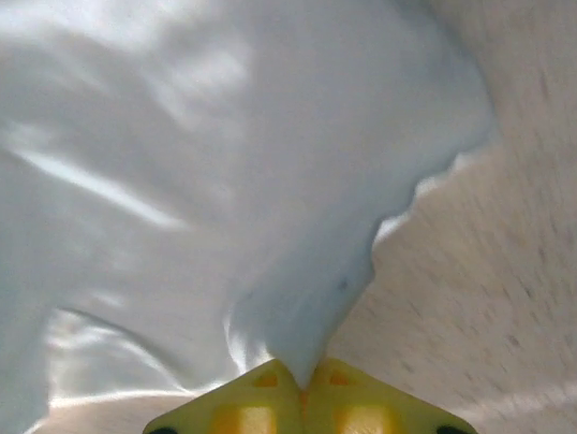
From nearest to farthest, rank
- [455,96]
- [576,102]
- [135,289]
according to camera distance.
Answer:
1. [576,102]
2. [455,96]
3. [135,289]

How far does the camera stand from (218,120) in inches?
9.46

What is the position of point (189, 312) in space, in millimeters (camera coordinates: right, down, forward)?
(-63, 60, 266)

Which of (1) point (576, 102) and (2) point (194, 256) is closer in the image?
(1) point (576, 102)

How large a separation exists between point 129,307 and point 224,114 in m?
0.151

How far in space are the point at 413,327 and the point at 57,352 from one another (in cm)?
27.4

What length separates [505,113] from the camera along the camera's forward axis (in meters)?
0.172

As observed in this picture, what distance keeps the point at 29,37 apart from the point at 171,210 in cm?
17.2

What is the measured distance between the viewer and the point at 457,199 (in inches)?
7.24

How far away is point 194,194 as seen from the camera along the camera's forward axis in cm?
25.4

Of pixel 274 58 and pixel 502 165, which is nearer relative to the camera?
pixel 502 165

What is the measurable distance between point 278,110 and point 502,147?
0.360 feet

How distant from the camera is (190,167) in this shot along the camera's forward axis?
0.253 m

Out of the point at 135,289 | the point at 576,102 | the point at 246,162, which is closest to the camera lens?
the point at 576,102

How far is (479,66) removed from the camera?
174 millimetres

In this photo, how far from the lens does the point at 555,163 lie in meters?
0.165

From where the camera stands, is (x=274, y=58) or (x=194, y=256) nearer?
(x=274, y=58)

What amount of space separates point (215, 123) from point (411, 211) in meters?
0.121

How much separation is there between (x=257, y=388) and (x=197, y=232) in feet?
0.614

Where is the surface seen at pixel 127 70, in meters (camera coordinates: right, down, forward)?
(-0.101, -0.091, 0.265)

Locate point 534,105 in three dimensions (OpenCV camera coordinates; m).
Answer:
(0.099, -0.045, 0.166)

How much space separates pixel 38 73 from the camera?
0.304m

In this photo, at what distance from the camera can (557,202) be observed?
0.166 metres
